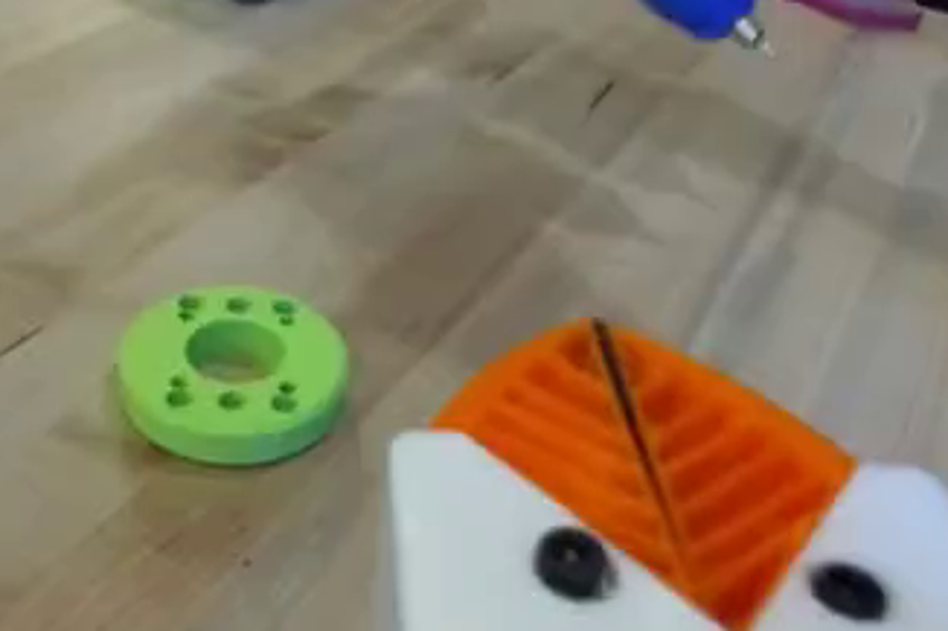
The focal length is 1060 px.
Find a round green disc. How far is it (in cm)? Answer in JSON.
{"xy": [234, 353], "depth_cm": 42.8}
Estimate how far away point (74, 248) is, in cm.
48.5
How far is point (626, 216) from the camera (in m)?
0.552
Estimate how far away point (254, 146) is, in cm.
57.4
